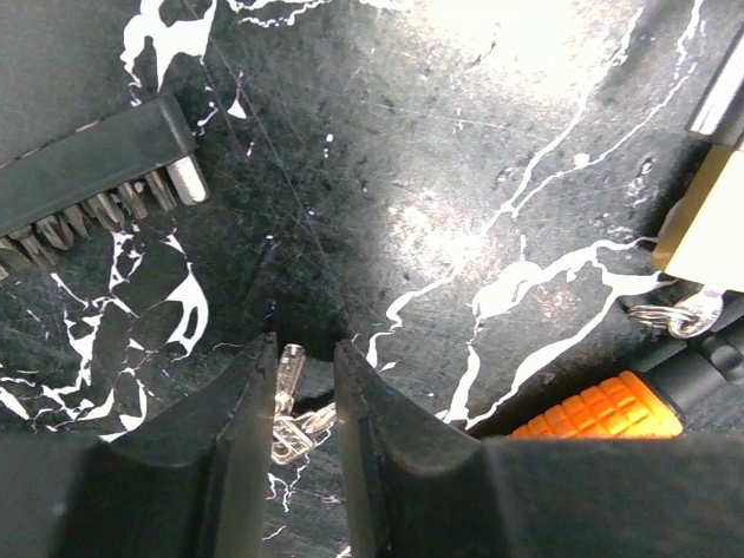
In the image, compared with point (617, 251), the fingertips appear lower.
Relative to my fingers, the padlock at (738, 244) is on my right.
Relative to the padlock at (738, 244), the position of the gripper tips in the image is lower.
